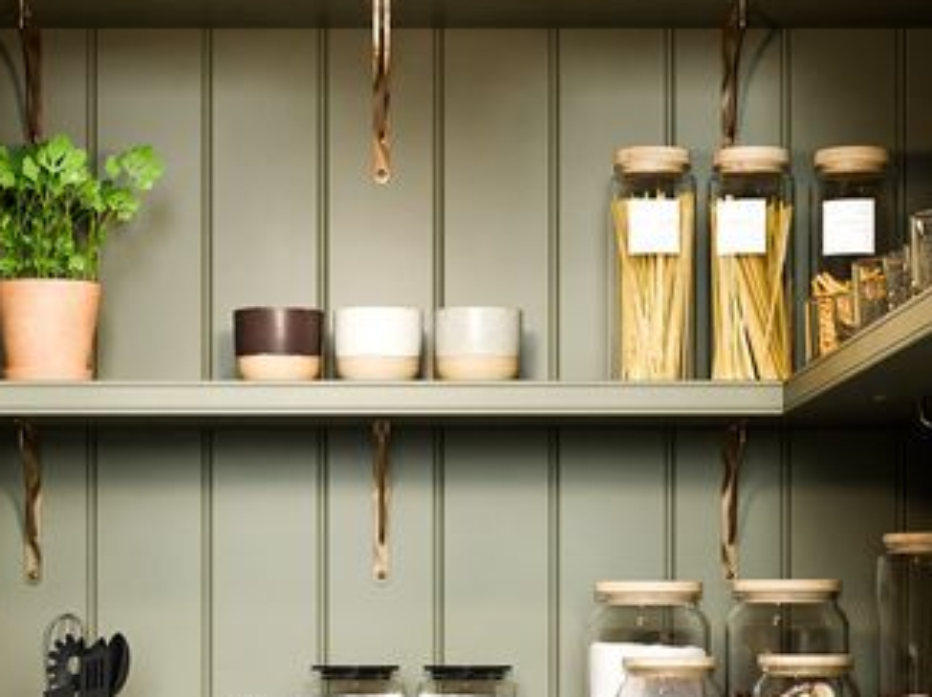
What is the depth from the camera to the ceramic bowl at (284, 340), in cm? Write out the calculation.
Edge pixels: (233, 345), (323, 345)
True size parallel to the image plane ~ 13.2 cm
Size in pixels = 323 - 233 = 90 px
Focal length ~ 2660 px
Depth = focal length * true size / size in pixels = 2660 * 13.2 / 90 = 390.1 cm
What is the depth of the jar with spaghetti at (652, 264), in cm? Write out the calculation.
Edge pixels: (654, 145), (652, 384)
True size parallel to the image plane ~ 35.5 cm
Size in pixels = sqrt((654 - 652)**2 + (384 - 145)**2) = 239 px
Depth = focal length * true size / size in pixels = 2660 * 35.5 / 239 = 395.1 cm
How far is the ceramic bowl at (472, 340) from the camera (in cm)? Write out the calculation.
Edge pixels: (433, 343), (521, 343)
True size parallel to the image plane ~ 13.1 cm
Size in pixels = 521 - 433 = 88 px
Depth = focal length * true size / size in pixels = 2660 * 13.1 / 88 = 396.0 cm
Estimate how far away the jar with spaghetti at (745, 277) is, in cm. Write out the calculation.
Edge pixels: (750, 145), (750, 382)
True size parallel to the image plane ~ 35.2 cm
Size in pixels = 382 - 145 = 237 px
Depth = focal length * true size / size in pixels = 2660 * 35.2 / 237 = 395.1 cm
